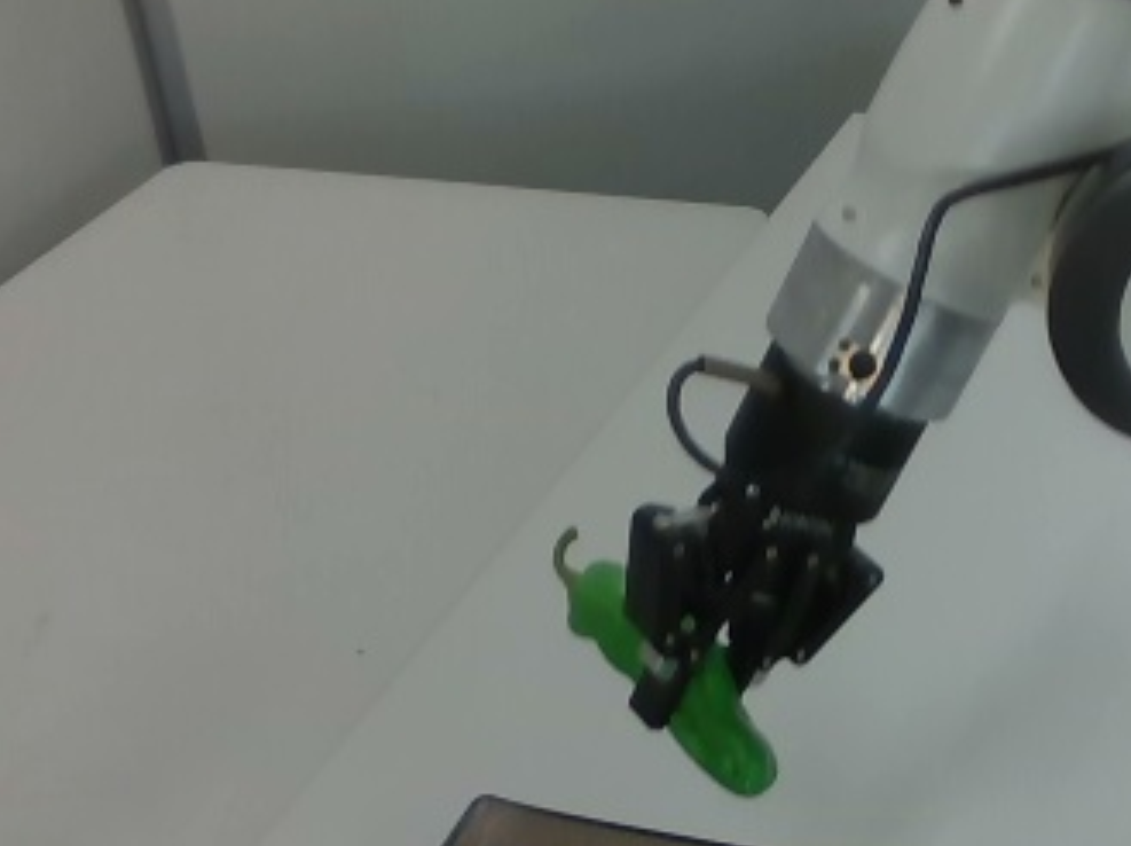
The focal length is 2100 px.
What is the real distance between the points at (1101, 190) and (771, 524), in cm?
20.3
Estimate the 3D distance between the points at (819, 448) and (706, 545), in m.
0.073
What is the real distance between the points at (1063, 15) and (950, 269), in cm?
10.3
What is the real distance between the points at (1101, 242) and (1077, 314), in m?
0.027
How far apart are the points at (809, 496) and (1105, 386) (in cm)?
15.2
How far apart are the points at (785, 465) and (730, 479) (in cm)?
2.8
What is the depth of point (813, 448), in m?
0.857
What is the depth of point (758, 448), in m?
0.868
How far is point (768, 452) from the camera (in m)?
0.864
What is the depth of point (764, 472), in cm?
86.7
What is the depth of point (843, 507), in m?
0.871
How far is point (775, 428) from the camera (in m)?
0.862
